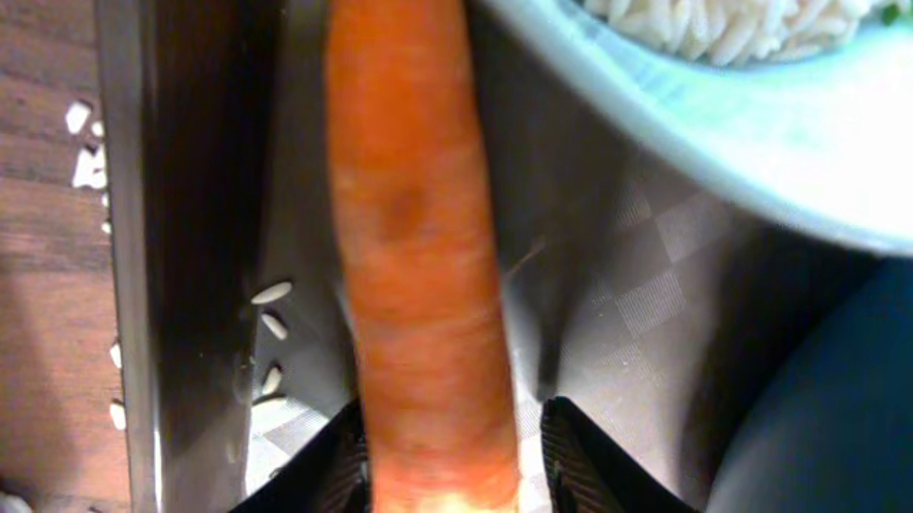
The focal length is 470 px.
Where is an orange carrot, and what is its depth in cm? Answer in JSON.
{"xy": [407, 151], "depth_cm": 6.3}
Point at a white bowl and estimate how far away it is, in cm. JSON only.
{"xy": [788, 134], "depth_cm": 7.8}
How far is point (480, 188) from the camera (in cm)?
6.9
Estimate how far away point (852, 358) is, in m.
0.081
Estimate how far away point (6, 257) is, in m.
0.070
